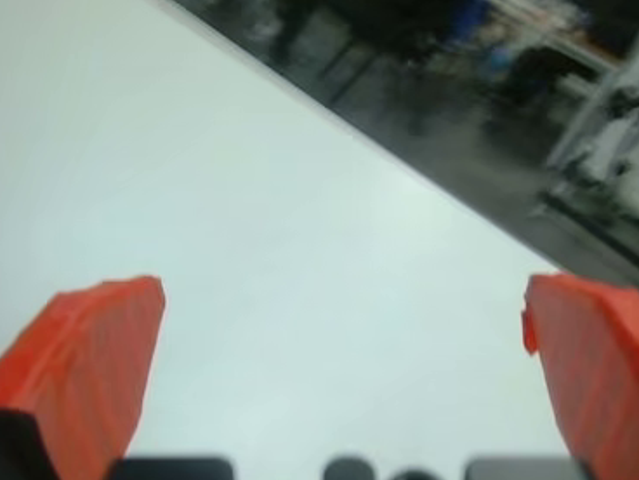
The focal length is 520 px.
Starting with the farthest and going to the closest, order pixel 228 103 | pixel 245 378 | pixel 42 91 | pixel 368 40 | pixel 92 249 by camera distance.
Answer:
1. pixel 368 40
2. pixel 228 103
3. pixel 42 91
4. pixel 92 249
5. pixel 245 378

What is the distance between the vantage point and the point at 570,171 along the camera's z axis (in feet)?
8.102

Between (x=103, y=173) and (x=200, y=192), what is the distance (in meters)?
0.074

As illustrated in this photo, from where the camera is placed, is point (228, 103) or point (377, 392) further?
point (228, 103)

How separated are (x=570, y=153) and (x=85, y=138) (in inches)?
95.28

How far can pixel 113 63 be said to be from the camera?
60.2cm

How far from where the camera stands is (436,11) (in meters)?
2.301

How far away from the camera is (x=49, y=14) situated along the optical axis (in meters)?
0.649

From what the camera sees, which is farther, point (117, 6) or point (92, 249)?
point (117, 6)

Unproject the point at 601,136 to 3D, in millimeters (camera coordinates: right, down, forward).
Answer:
(1254, -452, 2369)

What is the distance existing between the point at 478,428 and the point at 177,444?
0.192m

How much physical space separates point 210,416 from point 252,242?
0.172 meters

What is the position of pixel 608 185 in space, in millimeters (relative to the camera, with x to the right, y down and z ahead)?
(1328, -248, 2409)

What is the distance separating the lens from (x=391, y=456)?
0.282m

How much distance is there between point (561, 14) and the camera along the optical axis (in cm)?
286.1

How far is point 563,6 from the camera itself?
2854mm

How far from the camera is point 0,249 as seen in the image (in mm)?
325

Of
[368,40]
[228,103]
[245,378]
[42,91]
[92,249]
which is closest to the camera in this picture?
[245,378]

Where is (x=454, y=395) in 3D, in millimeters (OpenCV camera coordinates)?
(93, 106, 341)

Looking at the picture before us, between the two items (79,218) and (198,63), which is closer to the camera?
(79,218)

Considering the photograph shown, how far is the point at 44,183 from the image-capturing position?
39.2 centimetres

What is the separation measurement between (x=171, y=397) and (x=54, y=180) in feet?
0.691

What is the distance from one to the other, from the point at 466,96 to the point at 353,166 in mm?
3189
